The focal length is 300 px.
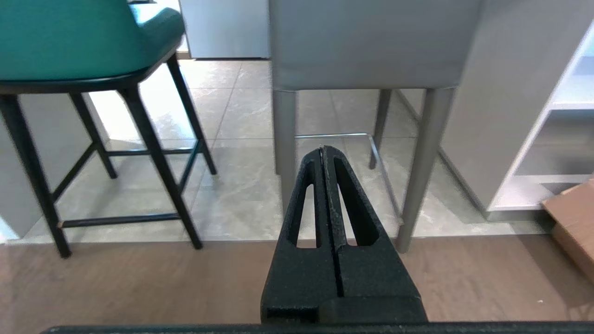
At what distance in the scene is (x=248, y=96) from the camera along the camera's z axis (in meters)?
1.86

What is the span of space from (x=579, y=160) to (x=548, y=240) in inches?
15.60

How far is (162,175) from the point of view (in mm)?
808

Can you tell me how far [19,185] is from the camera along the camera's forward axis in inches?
38.60

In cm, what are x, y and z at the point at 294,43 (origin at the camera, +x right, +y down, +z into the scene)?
(-0.9, -22.9, 55.1)

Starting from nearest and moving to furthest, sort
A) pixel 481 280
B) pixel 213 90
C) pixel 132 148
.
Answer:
pixel 481 280 < pixel 132 148 < pixel 213 90

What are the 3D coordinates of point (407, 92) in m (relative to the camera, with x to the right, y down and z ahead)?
(0.588, -0.408, 1.626)

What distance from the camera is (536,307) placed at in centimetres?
81.7

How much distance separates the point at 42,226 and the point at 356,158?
1.21m

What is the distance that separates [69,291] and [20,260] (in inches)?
9.09

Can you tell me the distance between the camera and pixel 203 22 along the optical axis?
217.9 centimetres

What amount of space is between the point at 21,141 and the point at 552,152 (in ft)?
5.70

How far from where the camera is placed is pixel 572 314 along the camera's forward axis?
0.80 metres

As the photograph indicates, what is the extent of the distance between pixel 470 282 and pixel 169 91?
1866 millimetres

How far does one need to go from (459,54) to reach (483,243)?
68.8cm

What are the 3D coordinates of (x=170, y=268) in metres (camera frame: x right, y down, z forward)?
(-0.393, 0.308, 0.903)

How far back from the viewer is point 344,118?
1648 mm

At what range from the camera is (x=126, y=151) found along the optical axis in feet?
3.77

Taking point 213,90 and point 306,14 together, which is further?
point 213,90

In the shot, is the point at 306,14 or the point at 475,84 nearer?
the point at 306,14

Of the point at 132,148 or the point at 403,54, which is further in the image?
the point at 132,148

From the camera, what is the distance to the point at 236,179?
1.23 m

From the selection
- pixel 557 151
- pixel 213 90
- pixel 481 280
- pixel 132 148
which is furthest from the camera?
pixel 213 90
